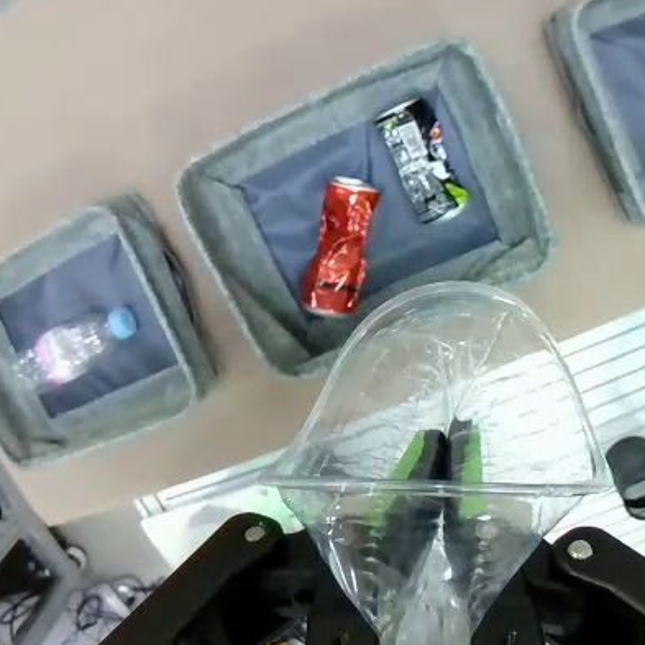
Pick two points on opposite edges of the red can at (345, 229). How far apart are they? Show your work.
Actual size: about 12.5 cm
Edges: (325, 313), (358, 181)
Size in the image = sqrt((358 - 325)^2 + (313 - 181)^2) = 136 px
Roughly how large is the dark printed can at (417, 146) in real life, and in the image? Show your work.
Actual size: about 10.7 cm
Edges: (400, 106), (449, 217)
Size in the image = sqrt((449 - 400)^2 + (217 - 106)^2) = 121 px
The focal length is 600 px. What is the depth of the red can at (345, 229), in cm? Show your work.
Depth = focal length * actual size / size in the image = 600 * 12.5 / 136 = 55.1 cm
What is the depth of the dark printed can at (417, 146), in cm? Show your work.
Depth = focal length * actual size / size in the image = 600 * 10.7 / 121 = 53.1 cm
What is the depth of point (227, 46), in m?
0.525
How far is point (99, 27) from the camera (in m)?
0.513
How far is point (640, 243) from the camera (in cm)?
58.1
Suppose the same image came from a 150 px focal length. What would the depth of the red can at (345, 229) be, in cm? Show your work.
Depth = focal length * actual size / size in the image = 150 * 12.5 / 136 = 13.8 cm
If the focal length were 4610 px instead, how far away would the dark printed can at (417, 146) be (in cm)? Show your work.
Depth = focal length * actual size / size in the image = 4610 * 10.7 / 121 = 407.7 cm
